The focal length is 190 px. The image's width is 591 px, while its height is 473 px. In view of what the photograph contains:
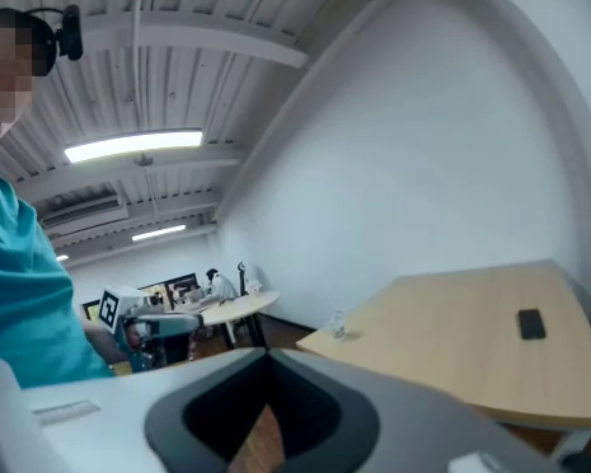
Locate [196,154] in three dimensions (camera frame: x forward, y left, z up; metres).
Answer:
(2.341, 1.319, 1.164)

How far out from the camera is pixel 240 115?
2.228 meters

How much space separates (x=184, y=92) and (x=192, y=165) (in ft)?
3.355

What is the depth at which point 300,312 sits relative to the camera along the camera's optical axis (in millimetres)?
2561

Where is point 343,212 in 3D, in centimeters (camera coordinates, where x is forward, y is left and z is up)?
(171.2, -42.9, 21.1)

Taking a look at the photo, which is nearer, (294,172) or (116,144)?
(116,144)

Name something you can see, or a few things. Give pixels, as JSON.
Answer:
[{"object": "cup", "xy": [338, 321]}]

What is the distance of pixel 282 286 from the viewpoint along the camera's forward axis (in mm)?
2821

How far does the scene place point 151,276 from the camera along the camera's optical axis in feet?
14.179

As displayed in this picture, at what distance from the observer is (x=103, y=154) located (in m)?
1.056

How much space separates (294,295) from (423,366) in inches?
89.70

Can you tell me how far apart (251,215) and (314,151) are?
171.2cm

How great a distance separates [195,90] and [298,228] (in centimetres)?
188.6

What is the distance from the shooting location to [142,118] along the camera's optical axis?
1.558 meters

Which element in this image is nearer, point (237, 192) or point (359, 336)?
point (359, 336)

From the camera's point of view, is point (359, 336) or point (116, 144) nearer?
point (359, 336)

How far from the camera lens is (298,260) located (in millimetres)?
2390

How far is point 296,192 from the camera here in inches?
85.29
